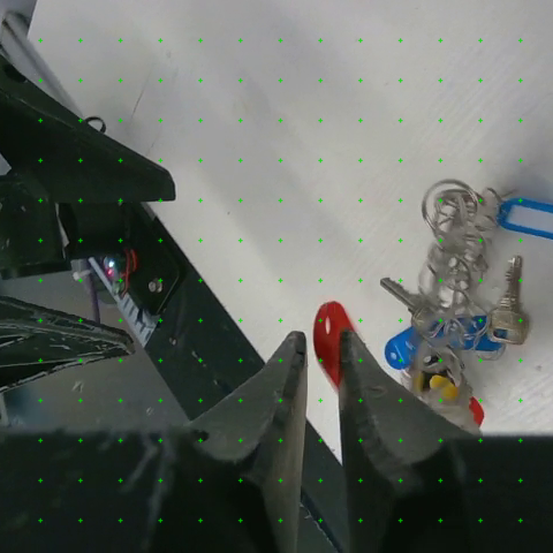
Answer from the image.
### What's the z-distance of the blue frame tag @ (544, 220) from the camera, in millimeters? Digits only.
277

